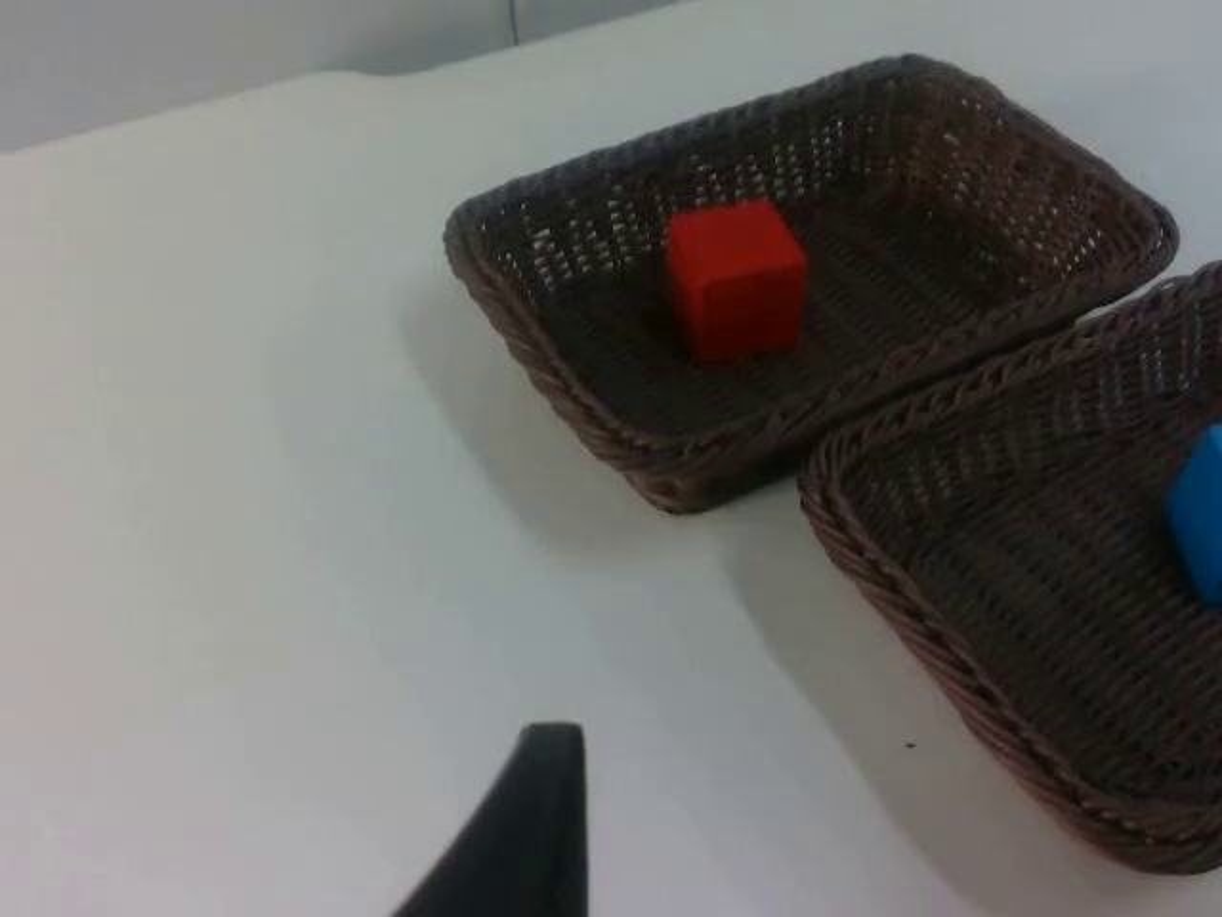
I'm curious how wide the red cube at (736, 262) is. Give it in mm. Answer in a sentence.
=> A grasp on the red cube at (736, 262) requires a jaw opening of about 59mm.
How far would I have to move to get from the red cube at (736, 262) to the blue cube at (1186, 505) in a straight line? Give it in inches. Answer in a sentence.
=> In the real scene, the red cube at (736, 262) and the blue cube at (1186, 505) are separated by 8.1in, point to point.
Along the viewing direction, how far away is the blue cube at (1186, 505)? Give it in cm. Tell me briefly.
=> The blue cube at (1186, 505) is at a depth of 46.4cm.
